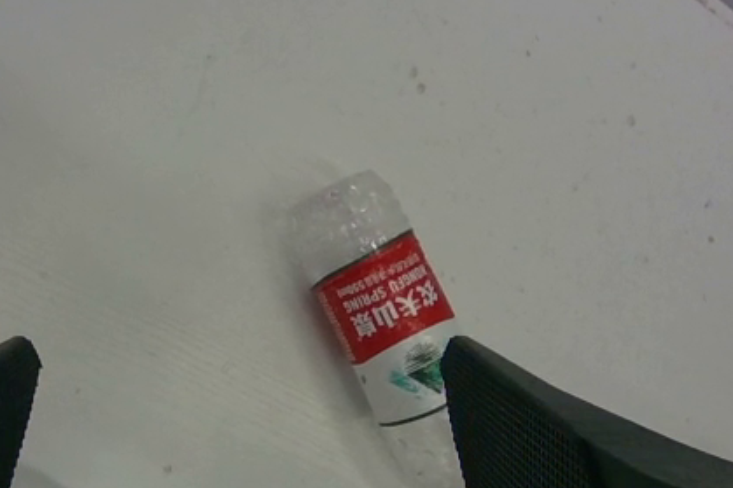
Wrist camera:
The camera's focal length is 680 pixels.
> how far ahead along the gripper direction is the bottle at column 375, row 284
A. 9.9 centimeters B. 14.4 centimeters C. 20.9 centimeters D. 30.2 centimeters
B
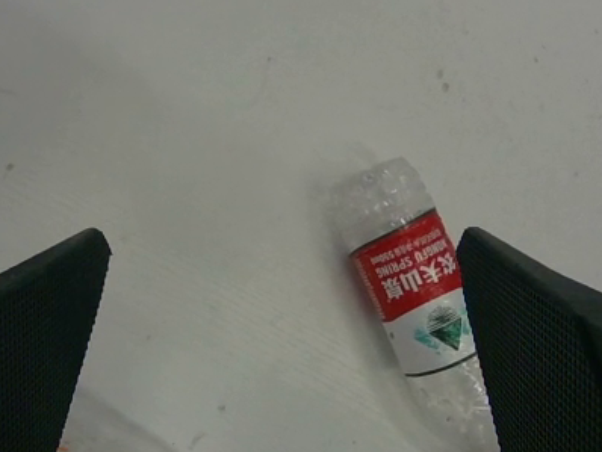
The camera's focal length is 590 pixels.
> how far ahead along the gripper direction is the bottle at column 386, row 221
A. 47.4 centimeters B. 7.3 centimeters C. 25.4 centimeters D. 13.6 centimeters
D
